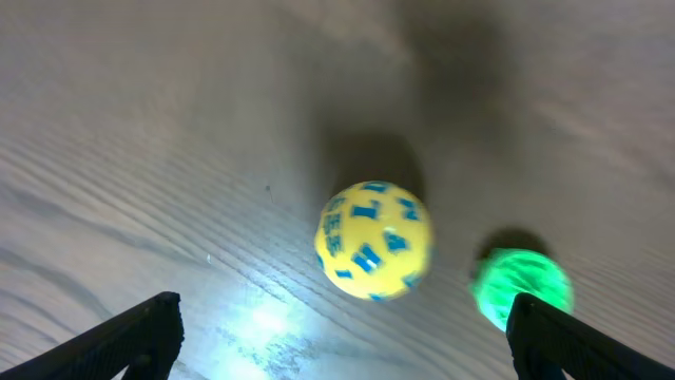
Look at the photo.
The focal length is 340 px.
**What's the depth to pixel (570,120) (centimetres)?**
23.3 centimetres

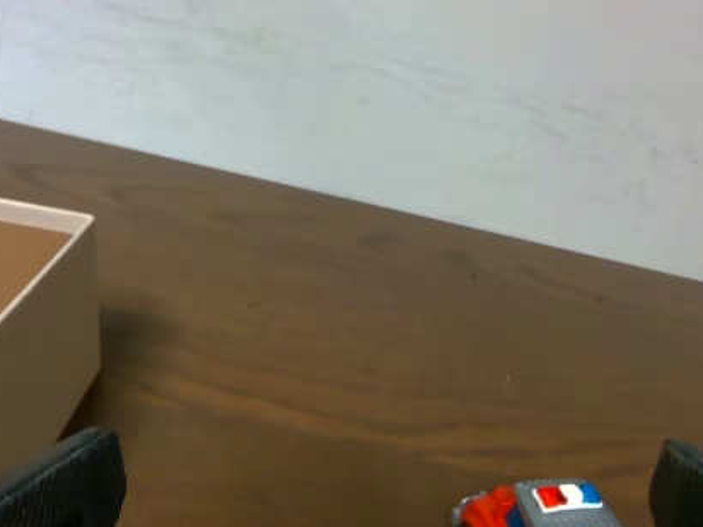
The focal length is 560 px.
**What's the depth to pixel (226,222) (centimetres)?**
51.5 centimetres

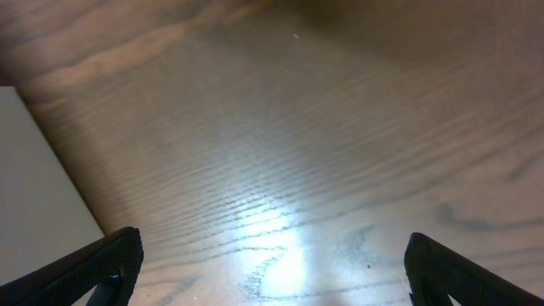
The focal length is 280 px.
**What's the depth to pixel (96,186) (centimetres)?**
23.3 centimetres

